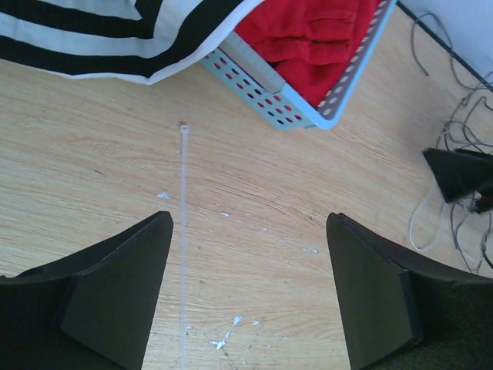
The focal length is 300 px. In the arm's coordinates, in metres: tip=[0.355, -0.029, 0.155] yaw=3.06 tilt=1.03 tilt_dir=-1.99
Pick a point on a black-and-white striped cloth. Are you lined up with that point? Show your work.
Black-and-white striped cloth: pixel (141, 42)
Going straight down, the gripper lands at: (160, 213)
Gap right in the image ~ -0.024 m
Gap up in the image ~ 0.154 m
Image right, in the arm's axes = (cos(yaw), sin(yaw)) = (cos(3.06), sin(3.06)) = (-0.997, 0.082)
Image up, in the arm's axes = (-sin(yaw), cos(yaw)) = (-0.082, -0.997)
Move = gap right * image right + gap up * image up = -0.024 * (-0.997, 0.082) + 0.154 * (-0.082, -0.997) = (0.011, -0.156) m
Target = tip + move = (0.355, -0.029) + (0.011, -0.156) = (0.366, -0.185) m
Length of the move = sqrt(0.011**2 + (-0.156)**2) = 0.156 m
Lined up (within 0.02 m)? 0.156 >= 0.02, so no
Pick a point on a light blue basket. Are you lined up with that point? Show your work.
Light blue basket: pixel (235, 63)
Going straight down, the gripper lands at: (160, 213)
Gap right in the image ~ 0.051 m
Gap up in the image ~ 0.135 m
Image right, in the arm's axes = (cos(yaw), sin(yaw)) = (cos(3.06), sin(3.06)) = (-0.997, 0.082)
Image up, in the arm's axes = (-sin(yaw), cos(yaw)) = (-0.082, -0.997)
Move = gap right * image right + gap up * image up = 0.051 * (-0.997, 0.082) + 0.135 * (-0.082, -0.997) = (-0.062, -0.130) m
Target = tip + move = (0.355, -0.029) + (-0.062, -0.130) = (0.293, -0.159) m
Length of the move = sqrt((-0.062)**2 + (-0.130)**2) = 0.144 m
Lined up (within 0.02 m)? 0.144 >= 0.02, so no
